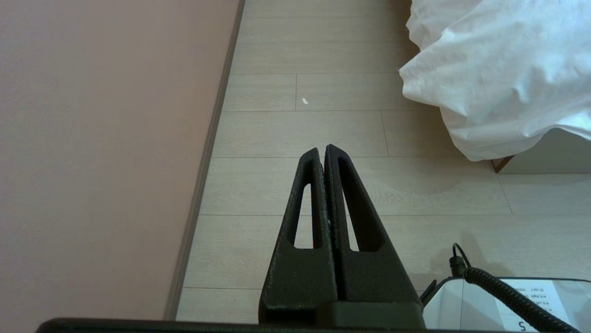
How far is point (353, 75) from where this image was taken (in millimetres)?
1150

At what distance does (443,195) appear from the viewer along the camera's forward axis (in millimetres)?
848

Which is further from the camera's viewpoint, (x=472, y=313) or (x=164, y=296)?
(x=164, y=296)

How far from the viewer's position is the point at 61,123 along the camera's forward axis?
1.292ft

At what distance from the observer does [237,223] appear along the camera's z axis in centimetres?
83.4

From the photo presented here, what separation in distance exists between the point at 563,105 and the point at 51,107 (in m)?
0.72

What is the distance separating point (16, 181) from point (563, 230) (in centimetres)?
110.8

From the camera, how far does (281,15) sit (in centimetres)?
138.9

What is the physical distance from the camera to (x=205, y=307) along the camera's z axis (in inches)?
28.62

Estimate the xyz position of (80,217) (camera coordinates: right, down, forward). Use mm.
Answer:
(-310, 68, 430)

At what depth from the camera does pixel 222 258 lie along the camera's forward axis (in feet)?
2.58

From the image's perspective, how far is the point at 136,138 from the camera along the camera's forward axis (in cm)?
56.7

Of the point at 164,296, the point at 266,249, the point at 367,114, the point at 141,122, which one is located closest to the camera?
the point at 141,122

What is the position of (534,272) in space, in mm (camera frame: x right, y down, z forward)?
(577, 248, 727)

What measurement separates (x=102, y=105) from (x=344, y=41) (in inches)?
40.90

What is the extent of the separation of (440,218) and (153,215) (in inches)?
27.96

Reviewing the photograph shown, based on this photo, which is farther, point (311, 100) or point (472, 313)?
point (311, 100)

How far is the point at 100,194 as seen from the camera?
472mm

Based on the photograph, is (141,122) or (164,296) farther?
(164,296)

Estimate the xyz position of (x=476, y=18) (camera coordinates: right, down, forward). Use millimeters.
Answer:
(316, -266, 528)

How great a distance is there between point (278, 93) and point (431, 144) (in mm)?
551

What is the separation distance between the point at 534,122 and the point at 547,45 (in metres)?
0.12

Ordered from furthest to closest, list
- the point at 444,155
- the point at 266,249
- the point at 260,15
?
1. the point at 260,15
2. the point at 444,155
3. the point at 266,249
